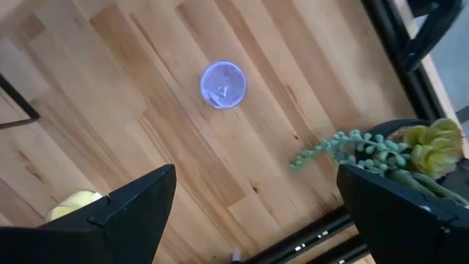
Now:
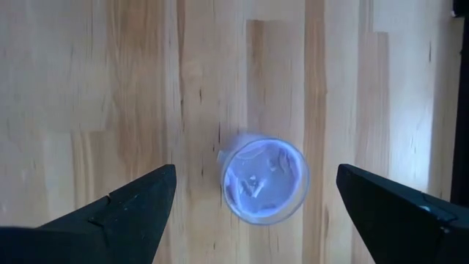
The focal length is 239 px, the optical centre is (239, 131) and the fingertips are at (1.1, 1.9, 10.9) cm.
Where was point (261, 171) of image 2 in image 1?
[222, 82]
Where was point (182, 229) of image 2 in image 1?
[212, 136]
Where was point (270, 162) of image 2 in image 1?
[224, 75]
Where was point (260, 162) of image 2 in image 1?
[218, 77]
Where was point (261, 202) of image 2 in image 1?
[230, 97]
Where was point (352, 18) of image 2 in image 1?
out of view
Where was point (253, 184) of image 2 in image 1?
[221, 91]
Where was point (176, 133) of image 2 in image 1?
[178, 90]
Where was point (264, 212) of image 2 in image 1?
[235, 101]
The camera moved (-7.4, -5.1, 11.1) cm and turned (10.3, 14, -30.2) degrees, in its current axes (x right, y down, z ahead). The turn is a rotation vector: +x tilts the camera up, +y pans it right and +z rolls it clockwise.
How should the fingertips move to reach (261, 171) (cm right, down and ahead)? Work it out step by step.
In image 1: (222, 82)
Lens distortion: small
Without the rotation = (222, 82) rotated by (-10.3, -14, 30.2) degrees = (182, 106)
Shift in x = 182 - 261 = -79 px
Pixels from centre = 182 - 239 = -57 px
Depth = (focal length * move right - pixels from centre * move ahead) / shift = (239 * (-7.4) - (-57) * 11.1) / (-79) = (-1768.6 - (-632.7)) / (-79) = -1135.9 / (-79) = 14.4 cm
Right of the camera = (x - centre x) * depth / focal length = (261 - 239) * 14.4 / 239 = 1.3 cm
Down from the camera = (y - centre y) * depth / focal length = (171 - 131) * 14.4 / 239 = 2.4 cm
Offset = (right, down, depth) - fingertips = (1.3, 2.4, 14.4) - (1.1, 1.9, 10.9) = (0.2, 0.5, 3.5) cm
Between the fingers? no
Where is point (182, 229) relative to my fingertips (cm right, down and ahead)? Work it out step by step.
In image 1: (212, 136)
Lens distortion: small
Without the rotation = (212, 136) rotated by (-10.3, -14, 30.2) degrees = (141, 148)
Shift in y = 148 - 229 = -81 px
Pixels from centre = 148 - 131 = 17 px
Depth = (focal length * move down - pixels from centre * move ahead) / shift = (239 * (-5.1) - 17 * 11.1) / (-81) = (-1218.9 - 188.7) / (-81) = -1407.6 / (-81) = 17.4 cm
Right of the camera = (x - centre x) * depth / focal length = (182 - 239) * 17.4 / 239 = -4.1 cm
Down from the camera = (y - centre y) * depth / focal length = (229 - 131) * 17.4 / 239 = 7.1 cm
Offset = (right, down, depth) - fingertips = (-4.1, 7.1, 17.4) - (1.1, 1.9, 10.9) = (-5.2, 5.2, 6.5) cm
Between the fingers? no
